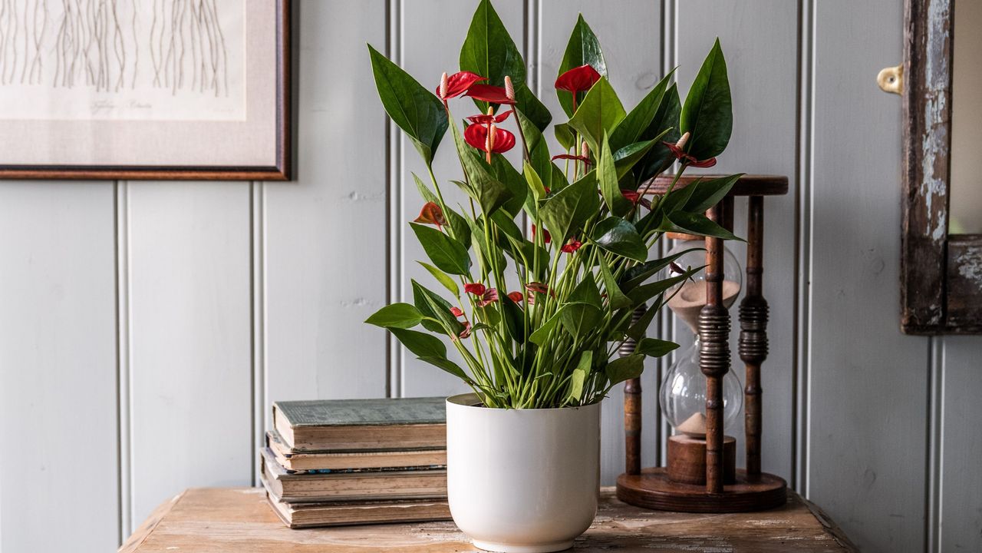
Looking through the camera, the wooden table is about 101.2 cm away.
The hardcover book at (350, 483) lies at roughly 103.5 cm from the camera.
The camera sees the hourglass at a depth of 105.0 cm.
The actual distance between the green book cover at (364, 412) and the wooden table at (603, 535) is close to 23.8 cm.
Measured from the camera, the spot at pixel (395, 291) is 119.8 cm away.
From where the picture was taken, the green book cover at (364, 412) is about 108.3 cm away.
